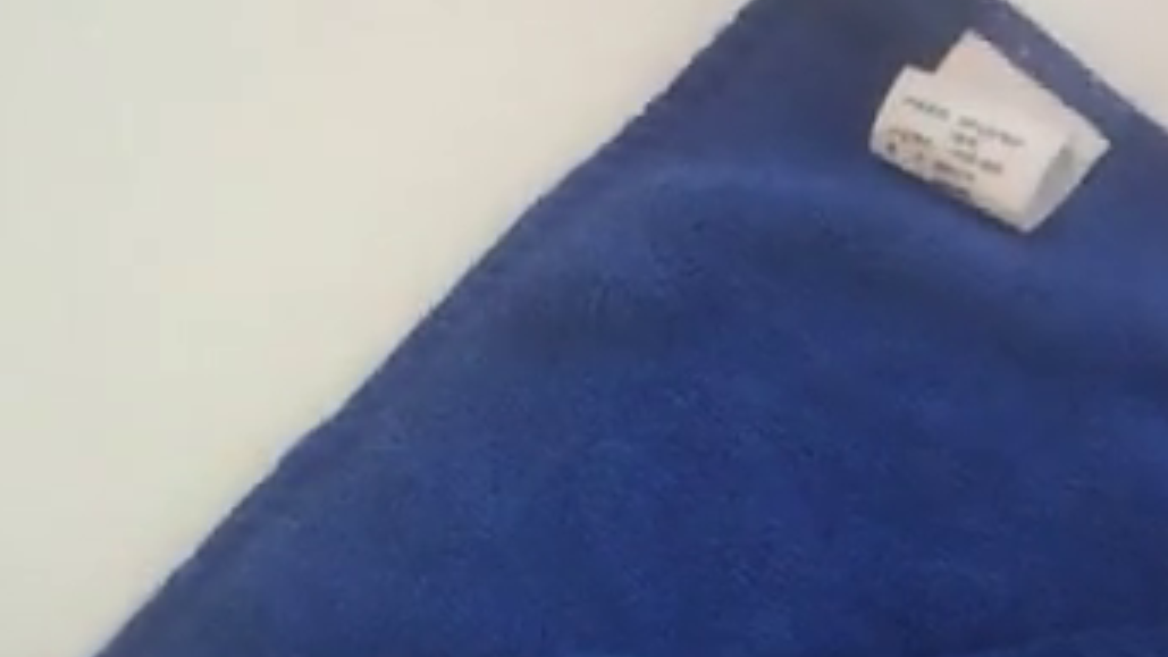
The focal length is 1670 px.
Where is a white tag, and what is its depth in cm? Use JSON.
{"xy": [989, 131], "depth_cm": 23.1}
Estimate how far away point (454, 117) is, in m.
0.250
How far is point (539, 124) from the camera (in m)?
0.247
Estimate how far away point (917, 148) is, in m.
0.233
